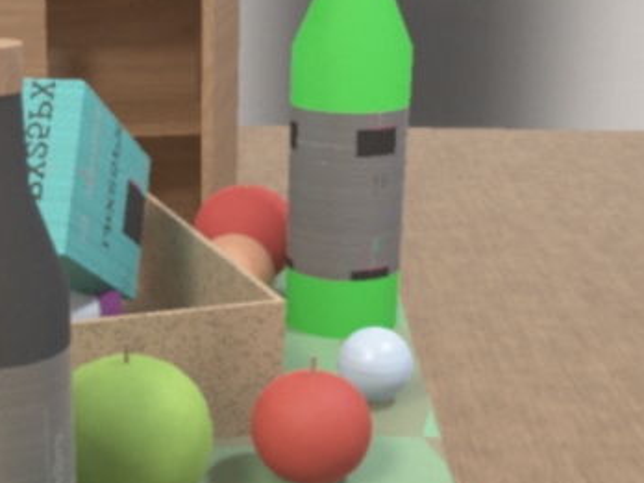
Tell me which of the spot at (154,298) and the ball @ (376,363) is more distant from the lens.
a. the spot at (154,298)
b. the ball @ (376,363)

a.

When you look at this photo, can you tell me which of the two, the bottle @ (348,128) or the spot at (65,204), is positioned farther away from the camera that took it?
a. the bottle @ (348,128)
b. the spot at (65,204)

a.

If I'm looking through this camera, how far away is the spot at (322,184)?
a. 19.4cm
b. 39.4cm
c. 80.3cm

c.

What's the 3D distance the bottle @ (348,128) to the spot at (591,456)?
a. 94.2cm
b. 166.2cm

b.

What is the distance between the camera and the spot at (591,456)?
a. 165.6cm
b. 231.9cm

b.

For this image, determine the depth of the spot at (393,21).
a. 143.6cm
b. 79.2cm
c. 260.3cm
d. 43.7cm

b.

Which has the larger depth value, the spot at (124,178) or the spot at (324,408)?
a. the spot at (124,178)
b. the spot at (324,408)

a.

